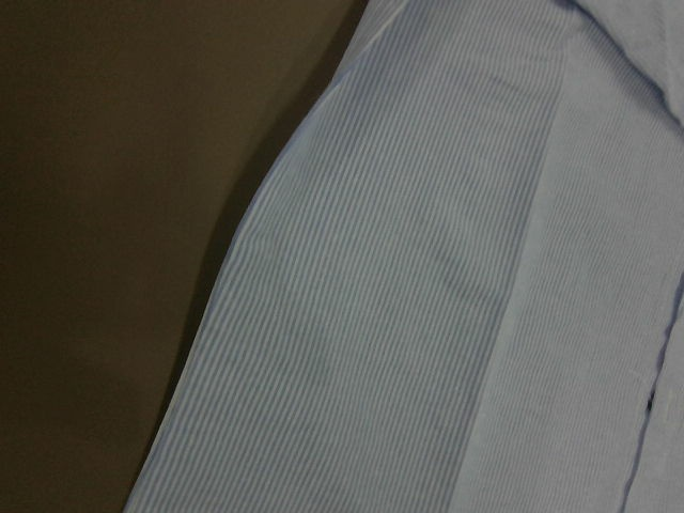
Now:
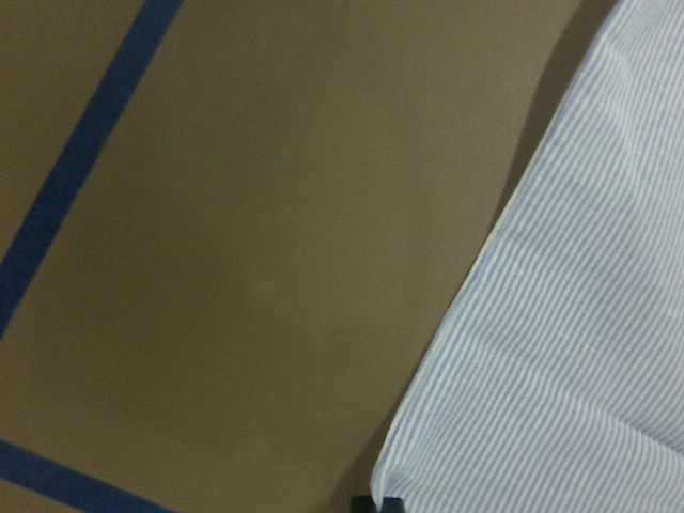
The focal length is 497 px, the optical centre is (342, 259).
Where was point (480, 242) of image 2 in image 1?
[152, 429]
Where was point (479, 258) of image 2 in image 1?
[153, 443]
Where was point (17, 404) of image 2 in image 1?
out of view
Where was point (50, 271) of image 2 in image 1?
out of view
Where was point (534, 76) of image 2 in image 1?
[189, 268]
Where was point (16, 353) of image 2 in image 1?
out of view
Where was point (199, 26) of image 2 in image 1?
out of view
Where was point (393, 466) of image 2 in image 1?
out of view
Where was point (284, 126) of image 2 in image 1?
out of view
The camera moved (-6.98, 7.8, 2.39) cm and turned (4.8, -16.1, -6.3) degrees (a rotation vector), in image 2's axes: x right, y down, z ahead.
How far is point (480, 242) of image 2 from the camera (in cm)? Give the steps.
Same point in image 1: (152, 429)
Lens distortion: small
Without the rotation = (152, 429) rotated by (-4.8, 16.1, 6.3) degrees = (278, 450)
Disparity in y = 450 - 242 = 208 px
Pixels from centre = 450 - 259 = 191 px
Depth = (focal length * move down - pixels from centre * move ahead) / disparity = (497 * 7.8 - 191 * 2.39) / 208 = (3876.6 - 456.49) / 208 = 3420.11 / 208 = 16.4 cm
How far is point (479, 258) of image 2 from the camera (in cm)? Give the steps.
Same point in image 1: (153, 443)
Lens distortion: small
Without the rotation = (153, 443) rotated by (-4.8, 16.1, 6.3) degrees = (277, 464)
Disparity in y = 464 - 258 = 206 px
Pixels from centre = 464 - 259 = 205 px
Depth = (focal length * move down - pixels from centre * move ahead) / disparity = (497 * 7.8 - 205 * 2.39) / 206 = (3876.6 - 489.95) / 206 = 3386.65 / 206 = 16.4 cm
